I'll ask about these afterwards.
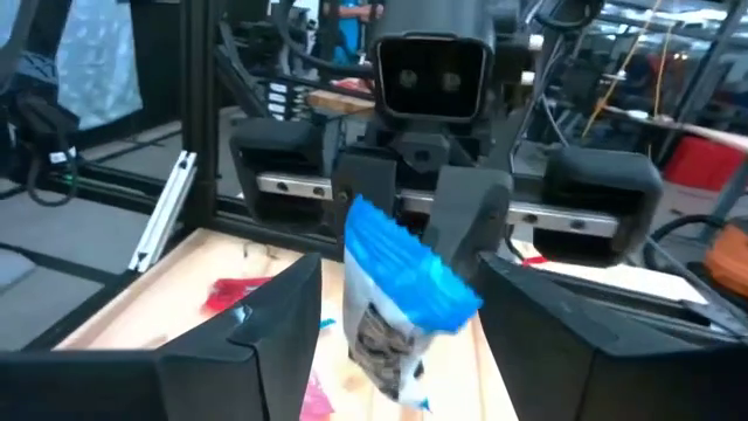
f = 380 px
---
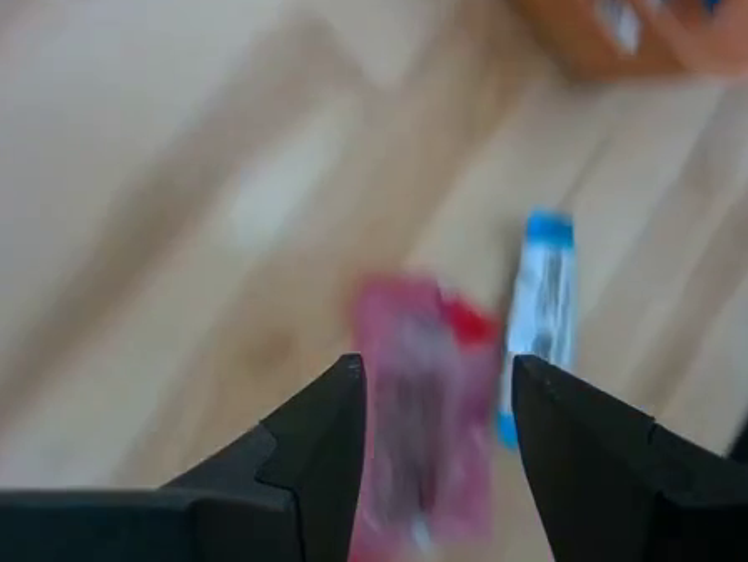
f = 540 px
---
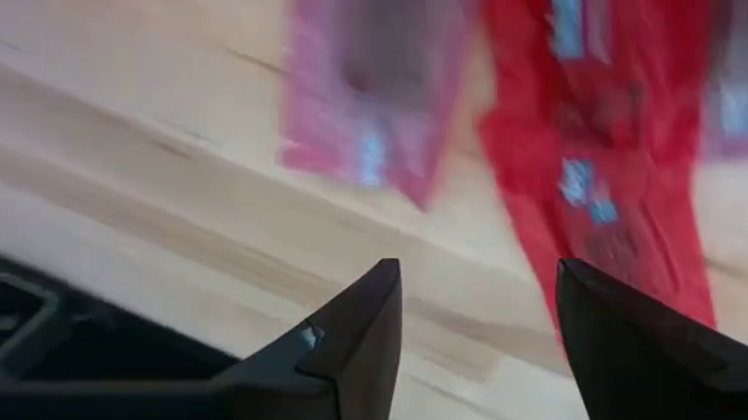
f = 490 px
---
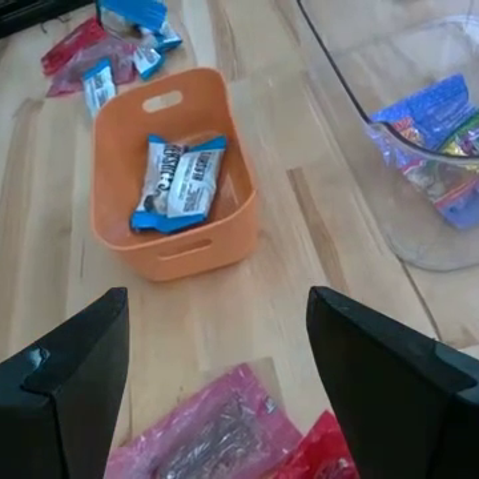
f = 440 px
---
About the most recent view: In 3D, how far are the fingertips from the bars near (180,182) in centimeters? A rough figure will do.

22 cm.

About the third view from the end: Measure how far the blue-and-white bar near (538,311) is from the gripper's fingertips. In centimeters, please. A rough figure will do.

12 cm.

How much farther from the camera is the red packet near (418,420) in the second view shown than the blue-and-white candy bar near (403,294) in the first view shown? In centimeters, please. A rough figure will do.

12 cm.

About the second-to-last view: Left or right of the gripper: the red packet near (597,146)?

Right.

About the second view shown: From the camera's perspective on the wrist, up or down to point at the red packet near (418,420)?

Down.

